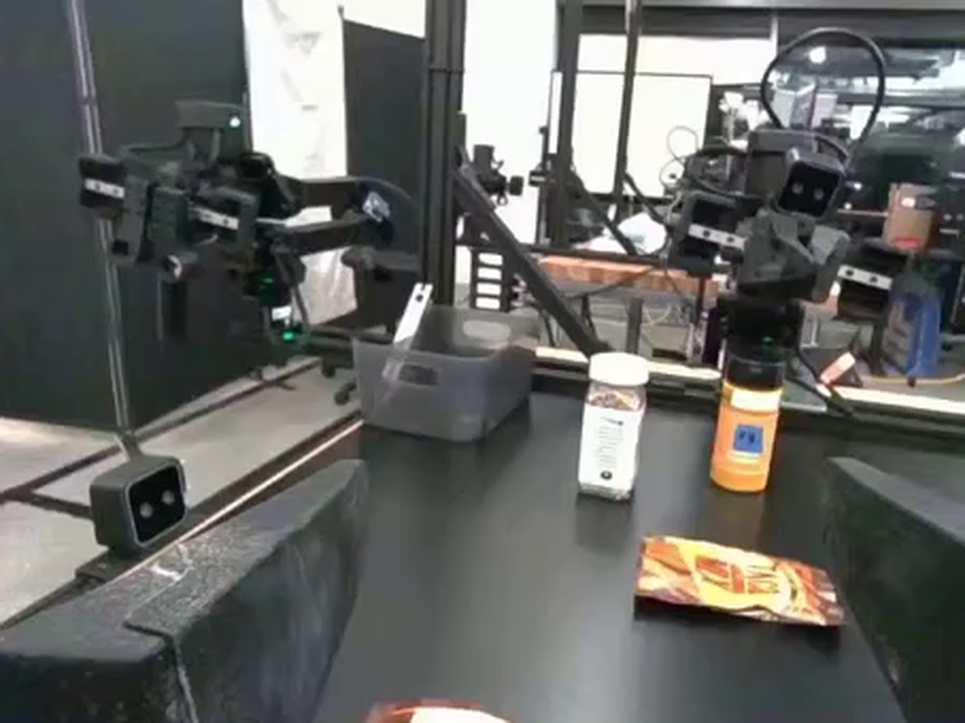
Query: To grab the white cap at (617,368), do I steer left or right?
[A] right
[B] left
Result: A
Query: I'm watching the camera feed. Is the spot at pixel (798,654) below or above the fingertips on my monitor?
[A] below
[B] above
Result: A
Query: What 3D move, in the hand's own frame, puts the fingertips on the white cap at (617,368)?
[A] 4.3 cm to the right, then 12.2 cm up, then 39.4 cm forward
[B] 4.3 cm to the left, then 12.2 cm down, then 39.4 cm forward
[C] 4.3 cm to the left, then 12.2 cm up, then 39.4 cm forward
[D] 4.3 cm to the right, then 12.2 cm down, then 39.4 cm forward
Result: D
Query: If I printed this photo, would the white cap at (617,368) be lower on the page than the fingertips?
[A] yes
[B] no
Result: B
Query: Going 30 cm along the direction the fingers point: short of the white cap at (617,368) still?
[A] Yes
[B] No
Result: A
